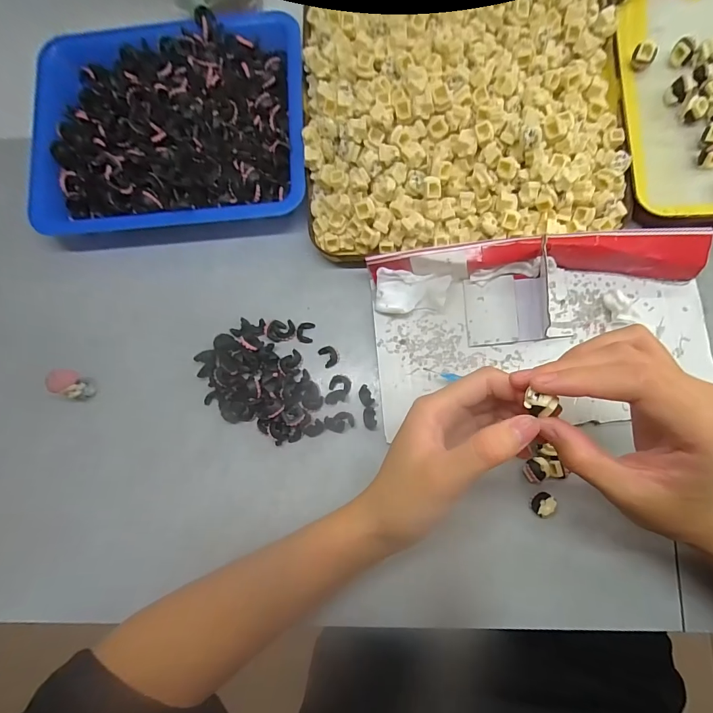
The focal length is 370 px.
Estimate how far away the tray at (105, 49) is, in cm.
29.9
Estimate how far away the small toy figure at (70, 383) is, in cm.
28.1
